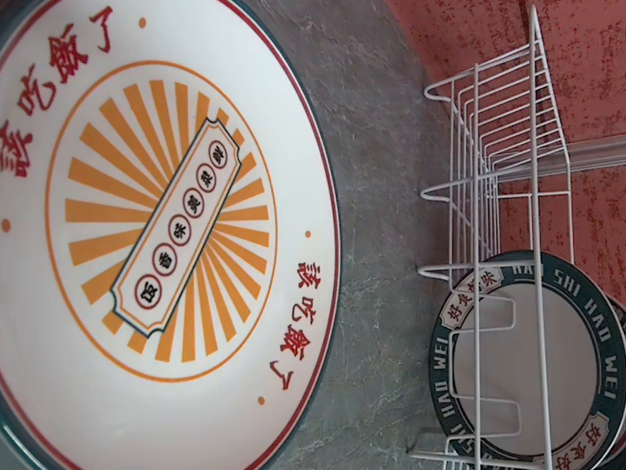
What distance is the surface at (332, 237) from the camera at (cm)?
28.6 centimetres or so.
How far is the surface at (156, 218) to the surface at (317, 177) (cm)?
Around 10.9 centimetres.
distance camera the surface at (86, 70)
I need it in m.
0.173 metres, roughly.
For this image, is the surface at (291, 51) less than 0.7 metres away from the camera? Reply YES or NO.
YES.
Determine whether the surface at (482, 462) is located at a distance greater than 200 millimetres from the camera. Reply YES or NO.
YES.
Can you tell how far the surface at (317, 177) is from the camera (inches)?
11.1 inches.
